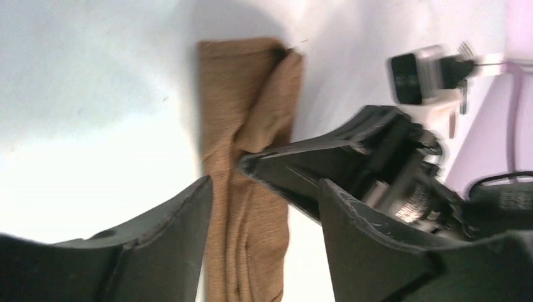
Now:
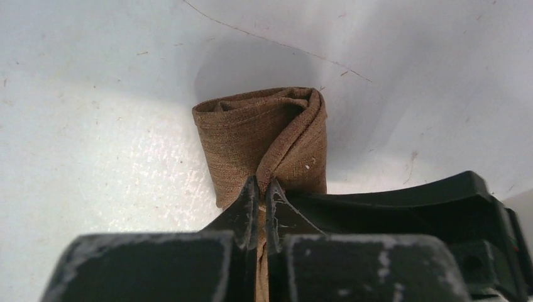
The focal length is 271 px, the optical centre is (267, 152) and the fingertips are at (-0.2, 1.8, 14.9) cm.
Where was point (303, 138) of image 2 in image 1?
[289, 82]
